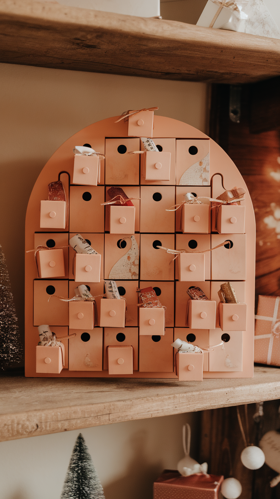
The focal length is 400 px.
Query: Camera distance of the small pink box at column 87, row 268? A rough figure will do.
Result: 57cm
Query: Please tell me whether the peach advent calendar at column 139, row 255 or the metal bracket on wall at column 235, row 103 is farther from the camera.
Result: the metal bracket on wall
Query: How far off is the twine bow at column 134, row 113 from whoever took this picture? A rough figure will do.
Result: 59cm
